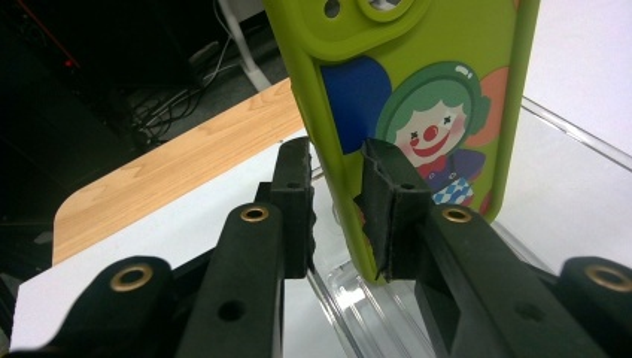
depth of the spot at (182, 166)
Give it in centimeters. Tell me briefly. The z-distance from the camera to the spot at (182, 166) is 28.3 cm.
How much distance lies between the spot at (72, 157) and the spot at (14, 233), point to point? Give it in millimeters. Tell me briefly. Straight-line distance, the spot at (72, 157) to the spot at (14, 233): 293 mm.
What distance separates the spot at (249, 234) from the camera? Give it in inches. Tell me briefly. Looking through the camera, the spot at (249, 234) is about 2.6 in away.
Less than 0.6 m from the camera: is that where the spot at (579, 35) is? Yes.
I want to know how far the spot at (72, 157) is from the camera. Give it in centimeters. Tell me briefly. The spot at (72, 157) sits 108.3 cm from the camera.
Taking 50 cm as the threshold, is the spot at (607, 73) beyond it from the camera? No.
